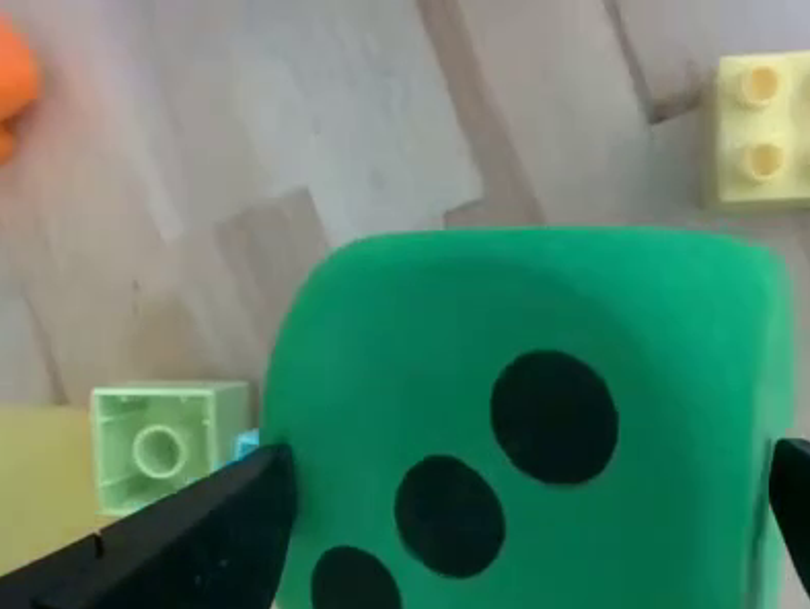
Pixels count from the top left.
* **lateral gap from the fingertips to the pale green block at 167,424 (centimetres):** left 9
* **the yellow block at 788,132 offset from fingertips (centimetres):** right 5; up 5; forward 6
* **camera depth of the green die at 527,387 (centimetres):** 9
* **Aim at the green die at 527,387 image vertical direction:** up
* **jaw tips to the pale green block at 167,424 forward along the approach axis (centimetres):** 5
